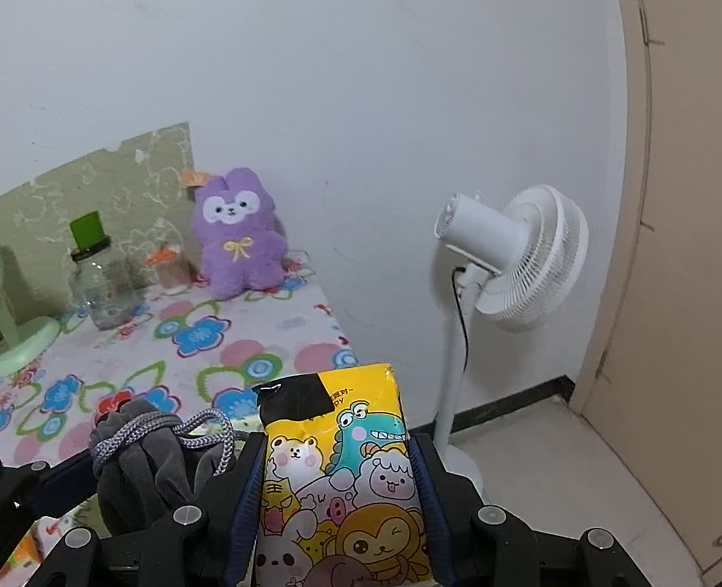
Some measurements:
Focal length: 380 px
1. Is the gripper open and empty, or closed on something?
It is closed on a yellow pack printed with cartoon animals.
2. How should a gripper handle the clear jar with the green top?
Gently and upright, without squeezing hard
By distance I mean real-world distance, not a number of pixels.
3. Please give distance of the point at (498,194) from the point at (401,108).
30.3 centimeters
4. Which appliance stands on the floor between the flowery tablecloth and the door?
Fan
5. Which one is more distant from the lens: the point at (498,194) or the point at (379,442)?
the point at (498,194)
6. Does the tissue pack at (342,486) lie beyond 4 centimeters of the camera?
yes
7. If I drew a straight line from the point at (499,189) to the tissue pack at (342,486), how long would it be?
83.1 centimeters
